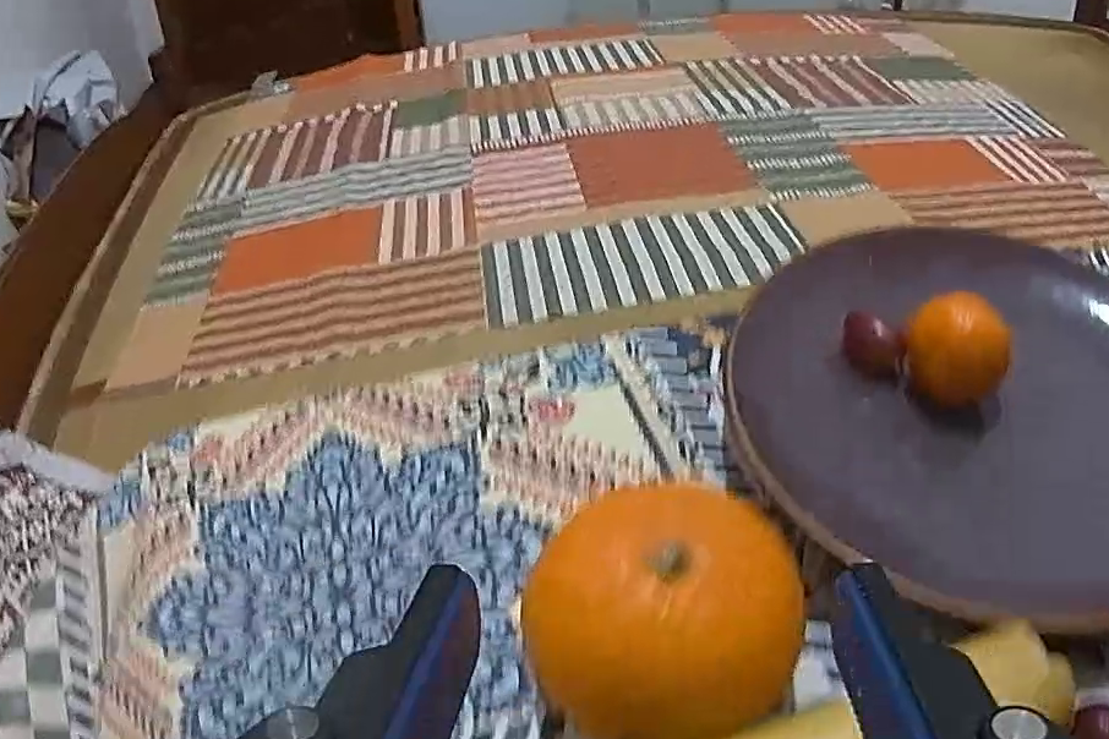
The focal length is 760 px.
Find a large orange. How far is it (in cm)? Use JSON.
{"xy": [665, 617], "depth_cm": 15.1}
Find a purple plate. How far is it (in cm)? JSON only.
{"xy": [1026, 482], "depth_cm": 22.5}
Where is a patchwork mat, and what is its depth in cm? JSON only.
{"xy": [610, 189], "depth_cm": 75.3}
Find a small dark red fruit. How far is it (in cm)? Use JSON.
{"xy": [873, 341], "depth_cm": 26.0}
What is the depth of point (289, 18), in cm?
215.0
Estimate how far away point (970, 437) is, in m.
0.24
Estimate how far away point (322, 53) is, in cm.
227.2
